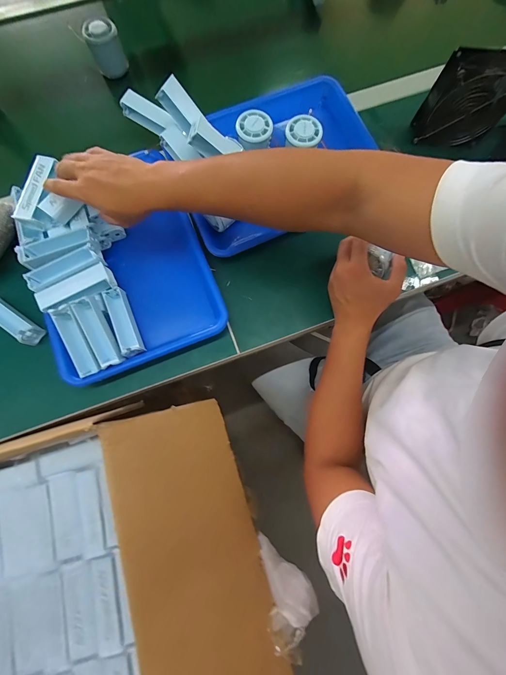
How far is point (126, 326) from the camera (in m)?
0.388
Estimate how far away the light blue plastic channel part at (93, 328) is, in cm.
38.6
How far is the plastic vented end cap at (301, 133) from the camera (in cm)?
41.7
